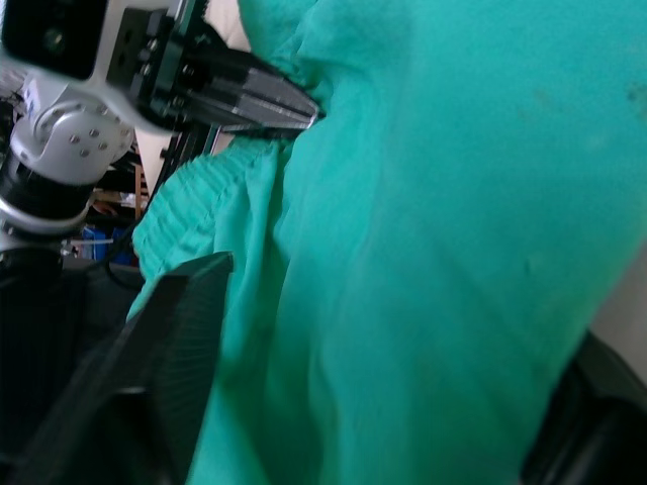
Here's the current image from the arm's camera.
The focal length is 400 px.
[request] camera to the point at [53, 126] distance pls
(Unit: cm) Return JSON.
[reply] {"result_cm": 22.4}
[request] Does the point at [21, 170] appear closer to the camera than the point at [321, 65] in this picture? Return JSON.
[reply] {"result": false}
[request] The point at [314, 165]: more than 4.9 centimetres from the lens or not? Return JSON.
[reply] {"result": true}
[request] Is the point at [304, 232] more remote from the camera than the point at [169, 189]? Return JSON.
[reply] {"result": false}
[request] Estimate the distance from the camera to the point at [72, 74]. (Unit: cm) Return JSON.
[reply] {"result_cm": 14.5}
